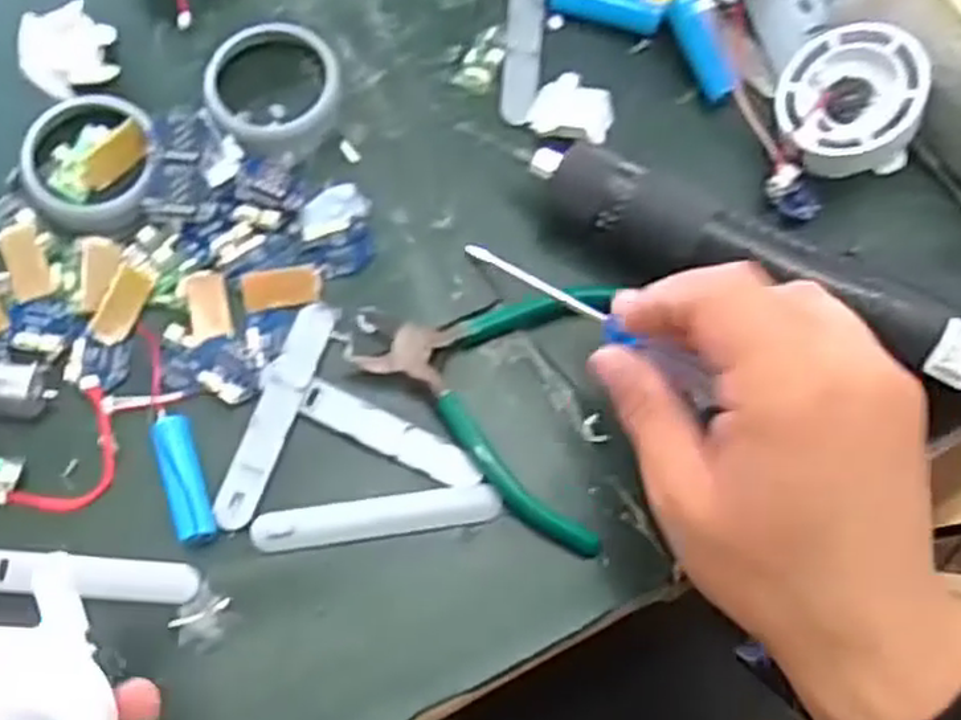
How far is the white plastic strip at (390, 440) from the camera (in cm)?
34.9
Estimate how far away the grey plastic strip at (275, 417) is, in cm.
34.9
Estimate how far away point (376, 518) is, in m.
0.338
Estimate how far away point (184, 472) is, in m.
0.332
